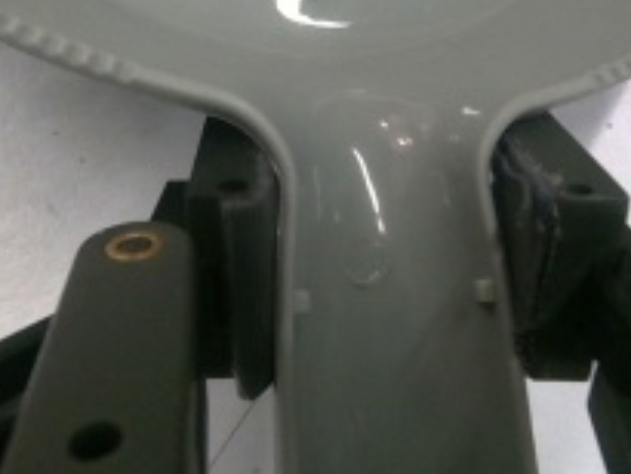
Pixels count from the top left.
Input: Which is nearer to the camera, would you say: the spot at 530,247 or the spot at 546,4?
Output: The spot at 530,247
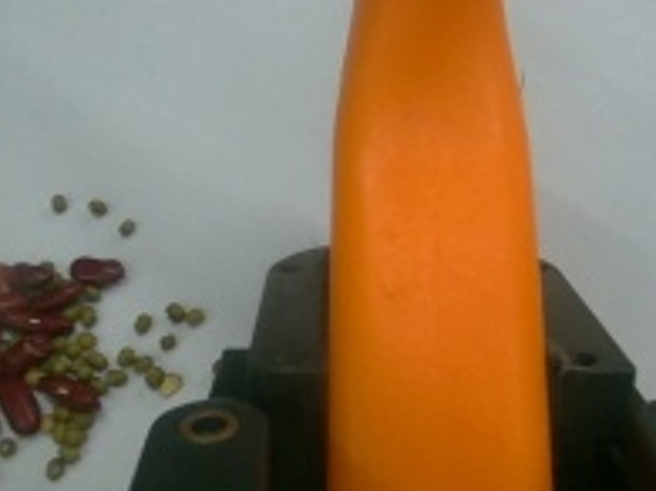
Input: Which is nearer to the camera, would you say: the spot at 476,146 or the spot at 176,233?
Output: The spot at 476,146
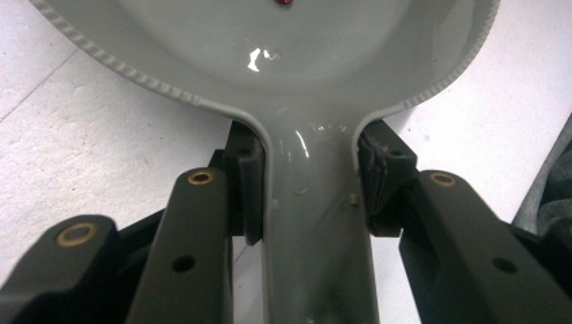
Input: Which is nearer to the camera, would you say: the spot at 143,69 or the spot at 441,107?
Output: The spot at 143,69
